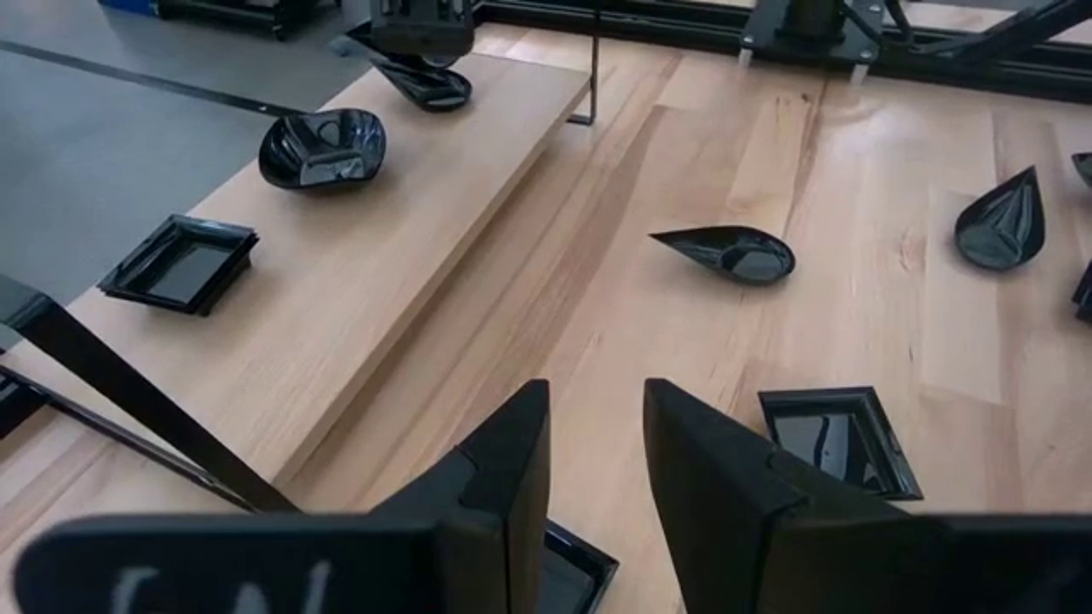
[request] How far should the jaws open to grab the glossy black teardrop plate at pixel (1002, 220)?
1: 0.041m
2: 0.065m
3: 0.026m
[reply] 2
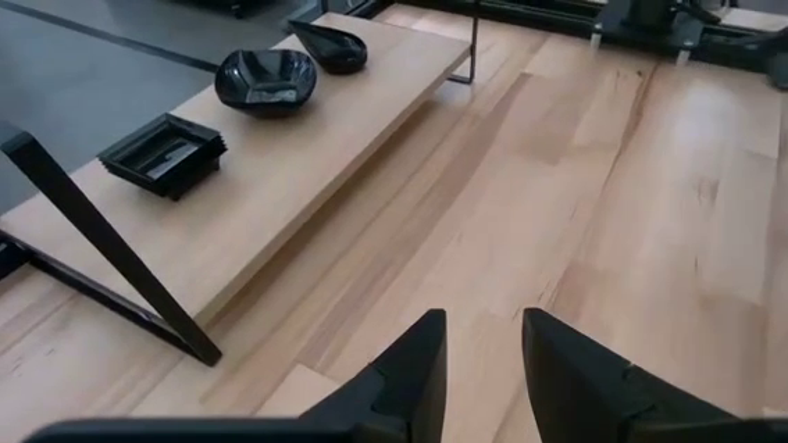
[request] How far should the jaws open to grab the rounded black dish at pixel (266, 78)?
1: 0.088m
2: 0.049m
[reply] 1
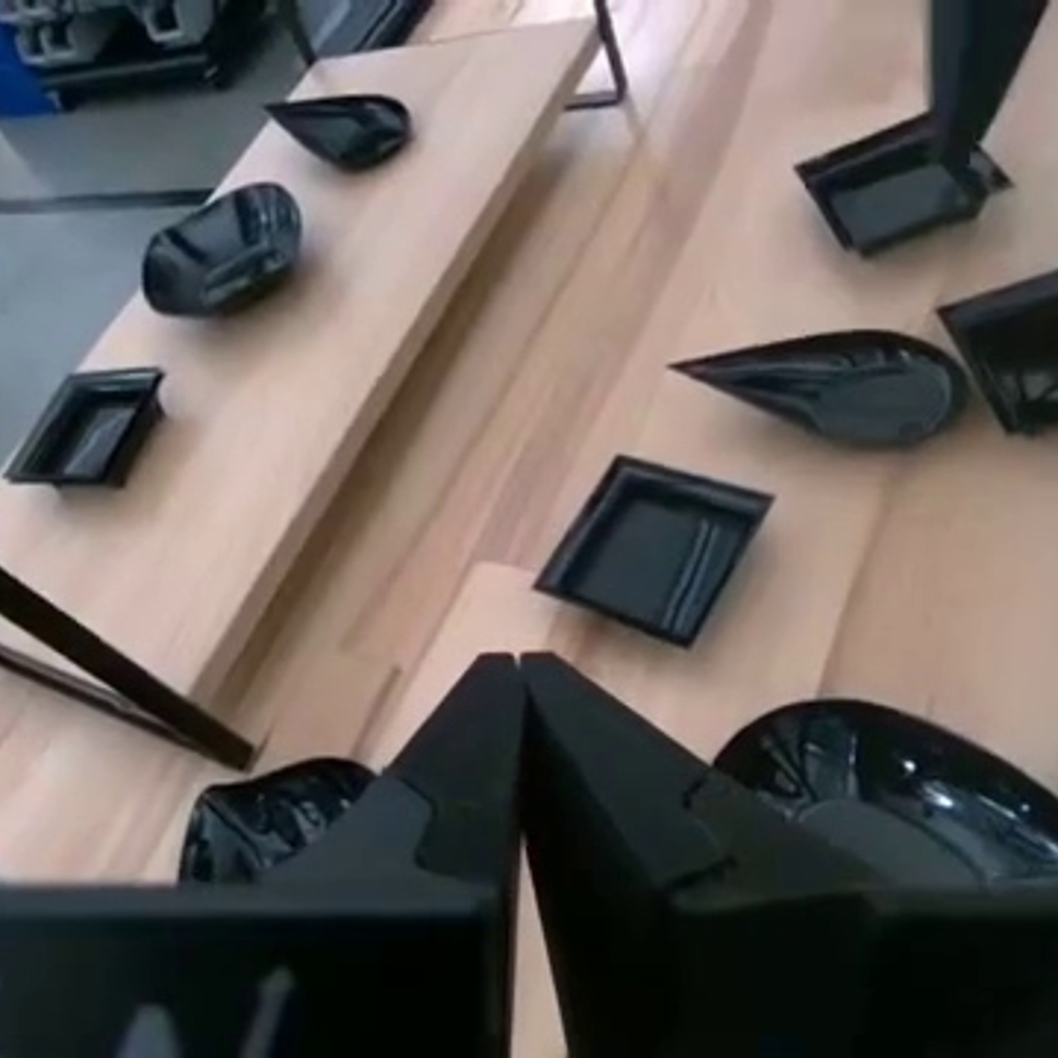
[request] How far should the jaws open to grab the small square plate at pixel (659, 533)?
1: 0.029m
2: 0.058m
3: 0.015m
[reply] 2
